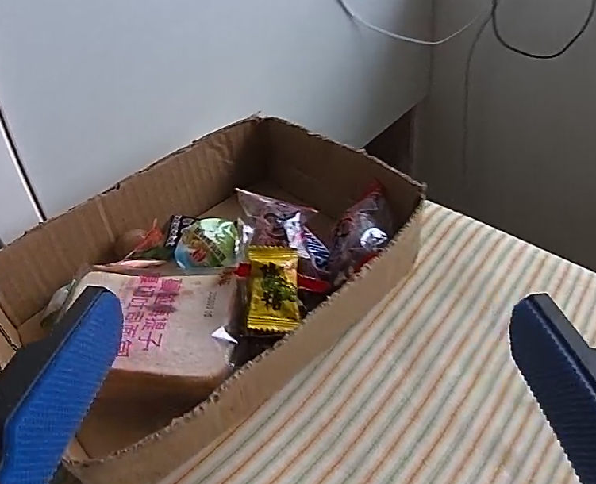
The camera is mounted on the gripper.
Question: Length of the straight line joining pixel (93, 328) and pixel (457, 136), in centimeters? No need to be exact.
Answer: My estimate is 76 centimeters.

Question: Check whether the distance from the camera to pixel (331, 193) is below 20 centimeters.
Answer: no

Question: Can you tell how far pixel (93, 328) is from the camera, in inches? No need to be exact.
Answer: 4 inches or so.

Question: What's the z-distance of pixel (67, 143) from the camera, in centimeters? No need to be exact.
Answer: It's about 33 centimeters away.

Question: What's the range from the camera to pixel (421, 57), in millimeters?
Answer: Looks like 704 millimeters.

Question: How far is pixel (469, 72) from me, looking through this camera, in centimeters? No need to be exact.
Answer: Close to 68 centimeters.

